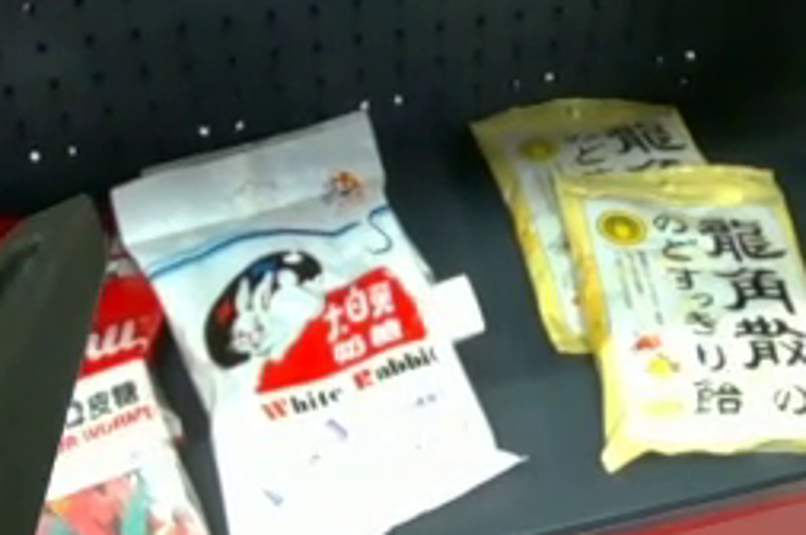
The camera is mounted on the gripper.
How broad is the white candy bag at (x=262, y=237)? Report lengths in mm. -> 121 millimeters
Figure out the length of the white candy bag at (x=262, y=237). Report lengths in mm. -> 207 millimeters
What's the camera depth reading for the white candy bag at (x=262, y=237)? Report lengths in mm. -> 523 millimeters
